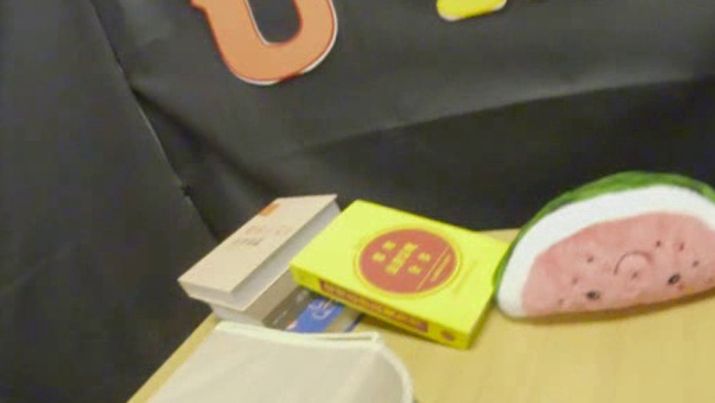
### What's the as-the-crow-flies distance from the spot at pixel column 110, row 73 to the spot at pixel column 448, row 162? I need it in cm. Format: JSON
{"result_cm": 85}

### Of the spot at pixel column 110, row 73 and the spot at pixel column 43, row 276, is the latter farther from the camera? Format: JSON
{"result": false}

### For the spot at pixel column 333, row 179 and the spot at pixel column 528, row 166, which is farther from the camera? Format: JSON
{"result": "spot at pixel column 333, row 179"}

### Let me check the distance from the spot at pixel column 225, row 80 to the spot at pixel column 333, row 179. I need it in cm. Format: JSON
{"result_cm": 34}

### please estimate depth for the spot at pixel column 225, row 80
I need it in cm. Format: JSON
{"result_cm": 88}

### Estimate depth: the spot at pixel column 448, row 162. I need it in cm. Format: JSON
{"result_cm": 75}

